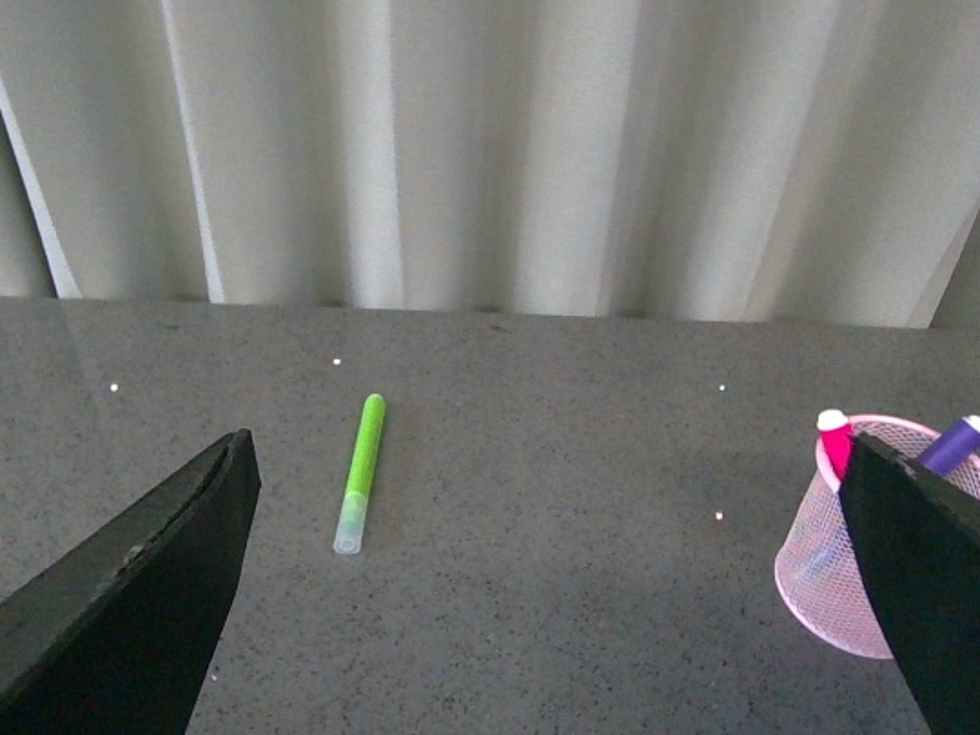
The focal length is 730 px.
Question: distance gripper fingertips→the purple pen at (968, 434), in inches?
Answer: It's 14.5 in.

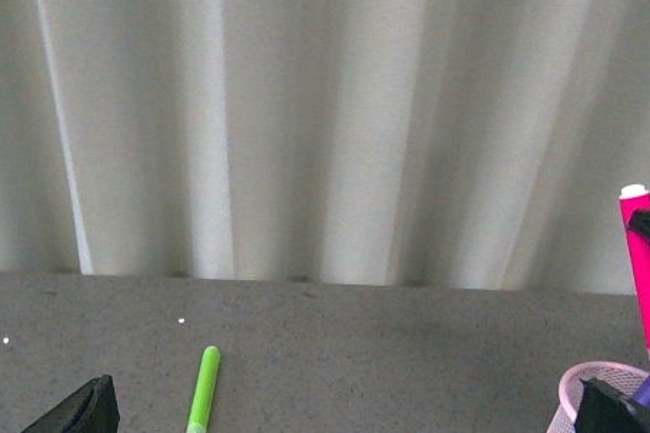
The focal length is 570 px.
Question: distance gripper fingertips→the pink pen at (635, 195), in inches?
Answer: It's 7.7 in.

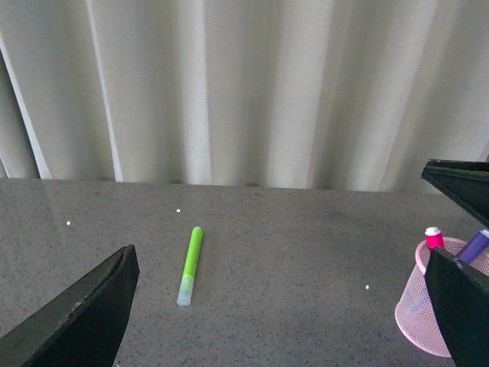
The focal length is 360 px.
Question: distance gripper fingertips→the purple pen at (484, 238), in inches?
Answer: It's 14.1 in.

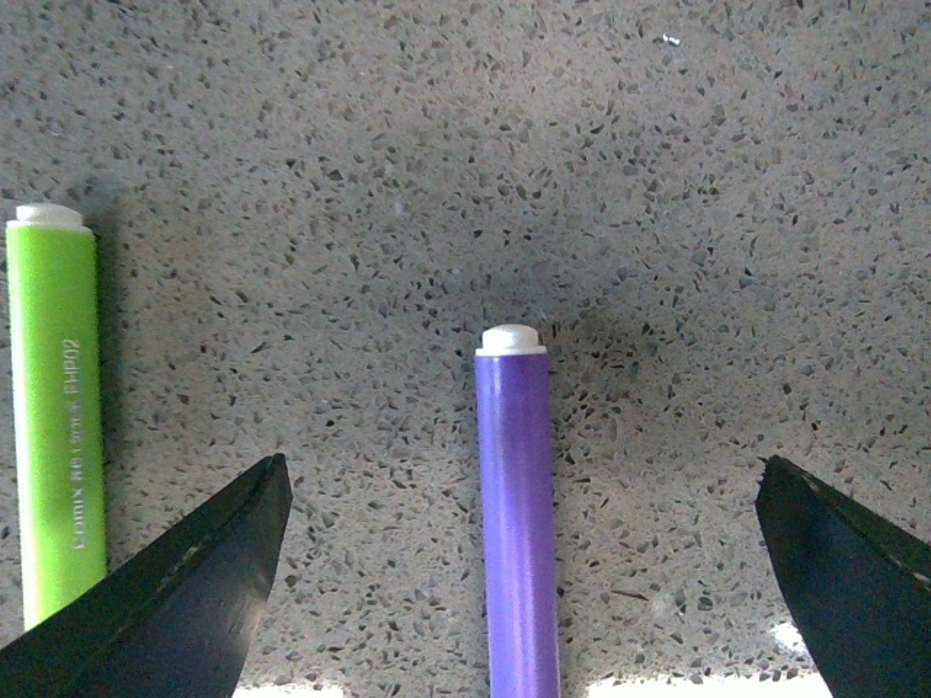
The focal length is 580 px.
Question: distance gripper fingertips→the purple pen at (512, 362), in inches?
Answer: It's 1.1 in.

